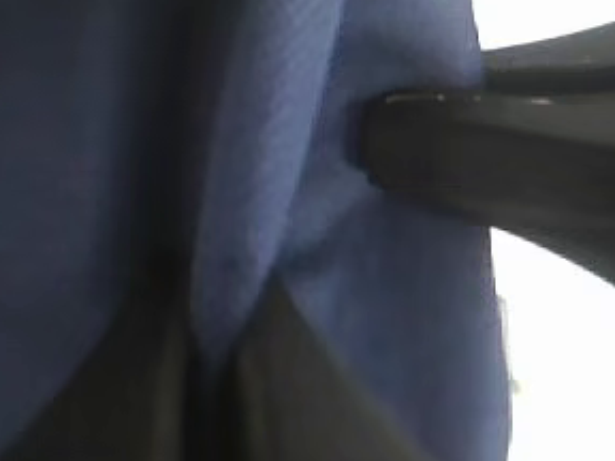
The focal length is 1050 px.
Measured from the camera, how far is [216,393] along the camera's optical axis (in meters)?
0.10

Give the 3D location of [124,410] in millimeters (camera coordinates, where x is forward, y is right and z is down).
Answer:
(85, -14, 14)

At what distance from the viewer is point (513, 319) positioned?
24.17 inches

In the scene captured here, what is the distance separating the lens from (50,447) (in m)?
0.08

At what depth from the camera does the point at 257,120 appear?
0.324ft

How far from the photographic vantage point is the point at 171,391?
3.49 inches

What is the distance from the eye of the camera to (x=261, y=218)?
0.334 feet

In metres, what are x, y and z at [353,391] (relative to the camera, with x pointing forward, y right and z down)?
(0.092, 0.004, 0.013)

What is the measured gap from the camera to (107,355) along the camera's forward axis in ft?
0.31

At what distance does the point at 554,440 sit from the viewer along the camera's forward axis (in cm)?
65.0

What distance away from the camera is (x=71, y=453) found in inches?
3.07

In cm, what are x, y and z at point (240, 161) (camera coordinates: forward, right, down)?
(10.0, -0.6, -0.7)
